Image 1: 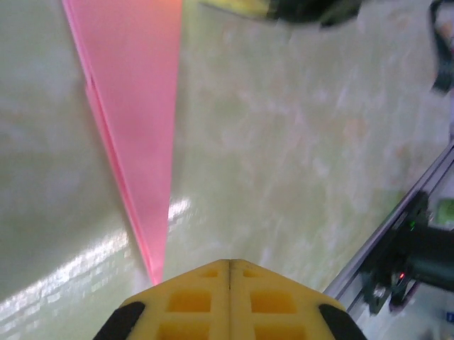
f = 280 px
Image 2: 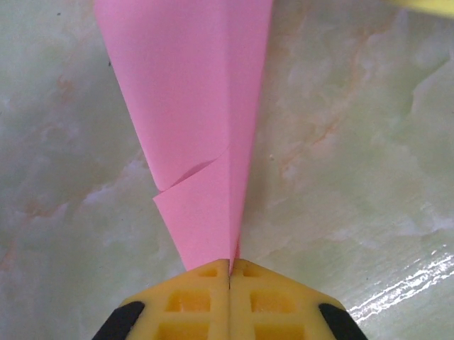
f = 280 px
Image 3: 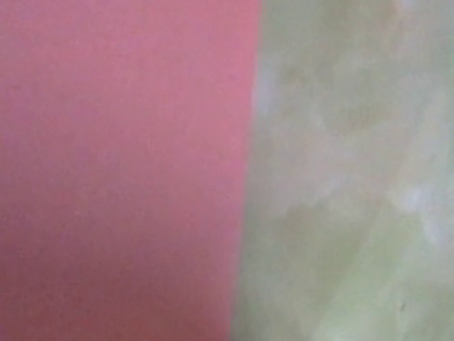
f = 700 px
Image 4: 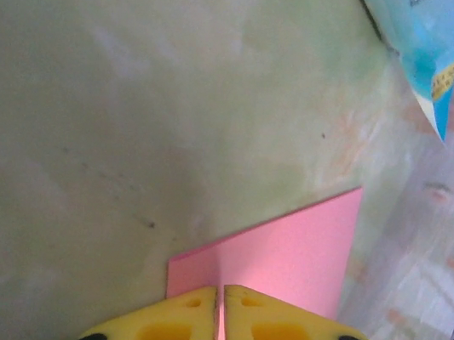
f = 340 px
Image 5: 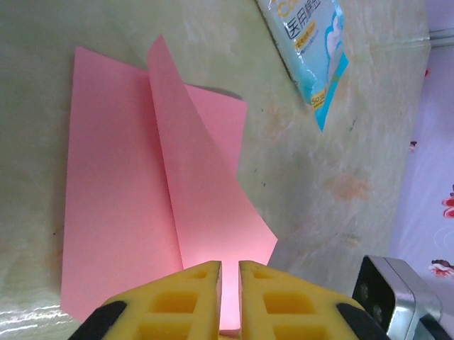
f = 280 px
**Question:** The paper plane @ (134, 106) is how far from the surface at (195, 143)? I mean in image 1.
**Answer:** About 3.6 cm.

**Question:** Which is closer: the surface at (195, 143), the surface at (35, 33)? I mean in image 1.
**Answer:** The surface at (35, 33).

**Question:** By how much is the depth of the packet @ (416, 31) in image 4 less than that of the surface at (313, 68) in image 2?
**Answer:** 2.3 cm.

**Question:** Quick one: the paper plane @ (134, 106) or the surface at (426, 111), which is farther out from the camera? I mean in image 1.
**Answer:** The surface at (426, 111).

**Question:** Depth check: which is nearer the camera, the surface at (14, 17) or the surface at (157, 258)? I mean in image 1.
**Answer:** The surface at (14, 17).

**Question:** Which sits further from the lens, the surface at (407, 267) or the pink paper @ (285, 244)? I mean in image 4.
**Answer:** The surface at (407, 267).

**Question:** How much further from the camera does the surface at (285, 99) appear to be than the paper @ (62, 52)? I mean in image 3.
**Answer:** About 2.2 cm.

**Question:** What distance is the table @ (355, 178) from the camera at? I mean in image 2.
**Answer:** About 11.5 cm.

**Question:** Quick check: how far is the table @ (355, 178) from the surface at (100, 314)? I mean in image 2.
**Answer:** About 13.1 cm.

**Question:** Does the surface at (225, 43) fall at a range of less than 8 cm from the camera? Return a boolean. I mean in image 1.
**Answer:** False

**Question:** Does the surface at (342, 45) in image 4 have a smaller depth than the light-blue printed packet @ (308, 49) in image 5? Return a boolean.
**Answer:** True

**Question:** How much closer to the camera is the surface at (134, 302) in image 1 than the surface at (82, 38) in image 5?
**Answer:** 4.0 cm.

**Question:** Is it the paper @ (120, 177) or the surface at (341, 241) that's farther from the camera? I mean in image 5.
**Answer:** The surface at (341, 241).

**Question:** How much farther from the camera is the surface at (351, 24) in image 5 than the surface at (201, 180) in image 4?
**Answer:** 20.4 cm.

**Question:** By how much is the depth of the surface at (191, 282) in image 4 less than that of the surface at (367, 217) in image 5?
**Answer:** 34.7 cm.

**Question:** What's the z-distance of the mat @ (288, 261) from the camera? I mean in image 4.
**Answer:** About 11.6 cm.

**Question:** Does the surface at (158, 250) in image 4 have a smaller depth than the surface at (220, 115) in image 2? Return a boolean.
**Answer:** True

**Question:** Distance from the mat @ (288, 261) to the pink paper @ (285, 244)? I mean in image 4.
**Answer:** About 0.9 cm.

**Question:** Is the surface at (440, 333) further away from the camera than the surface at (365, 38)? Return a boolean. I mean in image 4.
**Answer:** True

